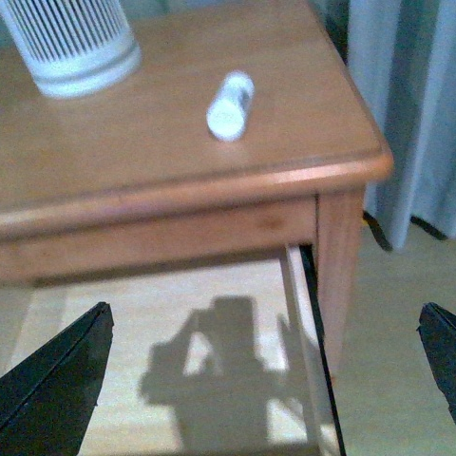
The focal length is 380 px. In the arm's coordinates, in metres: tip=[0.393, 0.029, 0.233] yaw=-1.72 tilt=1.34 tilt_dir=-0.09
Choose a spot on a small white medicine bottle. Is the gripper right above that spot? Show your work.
Small white medicine bottle: at (230, 105)
Where the gripper would land: (290, 425)
Offset right in the picture ≈ -0.021 m
Offset up in the picture ≈ 0.220 m
Picture right, in the arm's axes = (cos(yaw), sin(yaw)) = (cos(-1.72), sin(-1.72)) = (-0.149, -0.989)
Picture up, in the arm's axes = (-sin(yaw), cos(yaw)) = (0.989, -0.149)
Move = offset right * picture right + offset up * picture up = -0.021 * (-0.149, -0.989) + 0.220 * (0.989, -0.149) = (0.221, -0.012) m
Goal = tip + move = (0.393, 0.029) + (0.221, -0.012) = (0.614, 0.017) m
Distance to move = sqrt(0.221^2 + (-0.012)^2) = 0.221 m
Lined up (within 0.02 m)? 0.221 >= 0.02, so no
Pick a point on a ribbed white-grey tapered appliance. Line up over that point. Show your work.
Ribbed white-grey tapered appliance: at (68, 43)
Where the gripper would land: (290, 425)
Offset right in the picture ≈ -0.183 m
Offset up in the picture ≈ 0.350 m
Picture right, in the arm's axes = (cos(yaw), sin(yaw)) = (cos(-1.72), sin(-1.72)) = (-0.149, -0.989)
Picture up, in the arm's axes = (-sin(yaw), cos(yaw)) = (0.989, -0.149)
Move = offset right * picture right + offset up * picture up = -0.183 * (-0.149, -0.989) + 0.350 * (0.989, -0.149) = (0.373, 0.129) m
Goal = tip + move = (0.393, 0.029) + (0.373, 0.129) = (0.766, 0.158) m
Distance to move = sqrt(0.373^2 + 0.129^2) = 0.395 m
Lined up already (within 0.02 m)? 0.395 >= 0.02, so no
